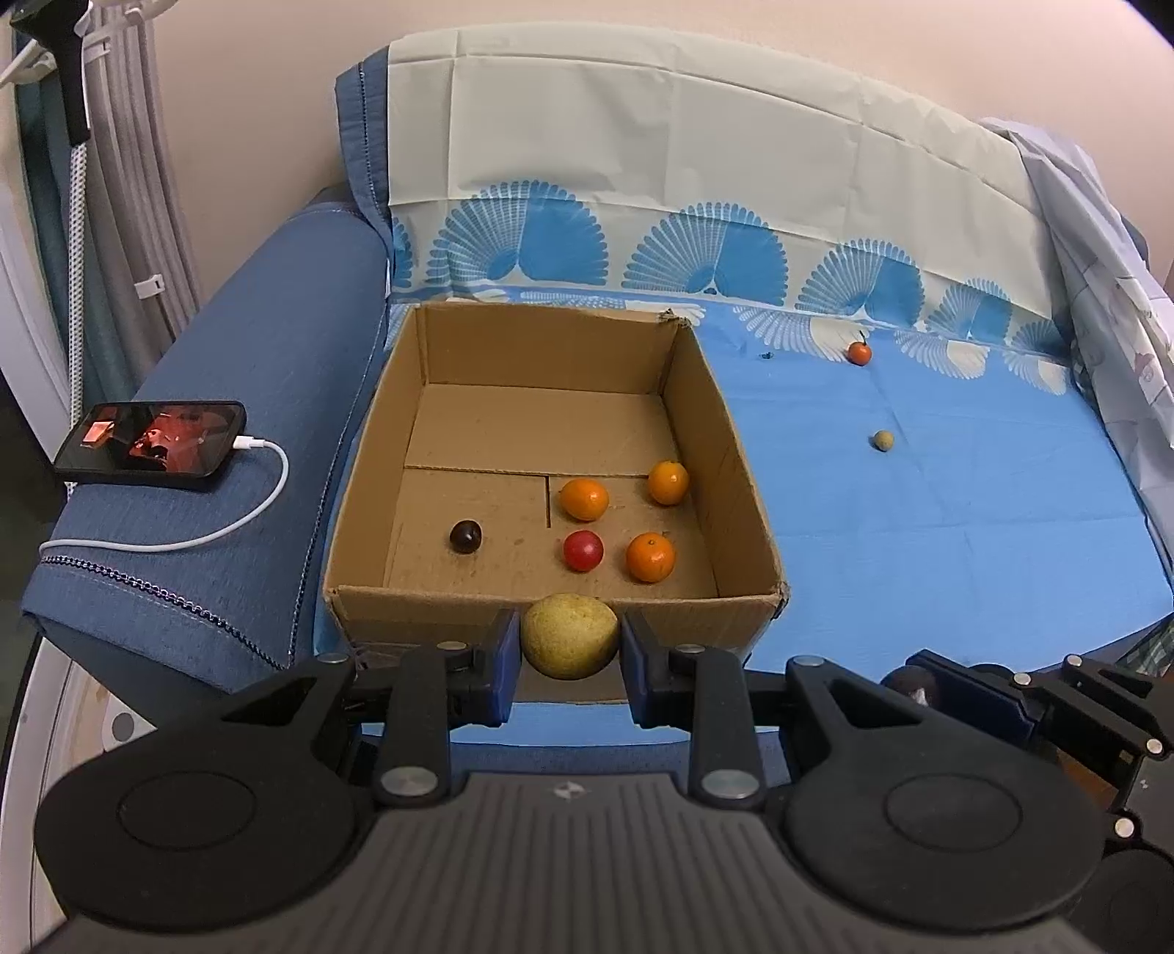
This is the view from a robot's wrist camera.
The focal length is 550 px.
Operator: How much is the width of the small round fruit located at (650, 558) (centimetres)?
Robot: About 3.8 cm
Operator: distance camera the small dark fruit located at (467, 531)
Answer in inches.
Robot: About 16.7 in
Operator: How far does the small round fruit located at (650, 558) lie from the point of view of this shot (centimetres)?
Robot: About 41.2 cm
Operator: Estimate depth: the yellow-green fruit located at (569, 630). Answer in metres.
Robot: About 0.132 m
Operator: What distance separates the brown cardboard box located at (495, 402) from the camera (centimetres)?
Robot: About 56.7 cm
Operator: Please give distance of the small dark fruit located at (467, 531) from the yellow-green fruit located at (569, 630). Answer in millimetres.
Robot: About 305 mm
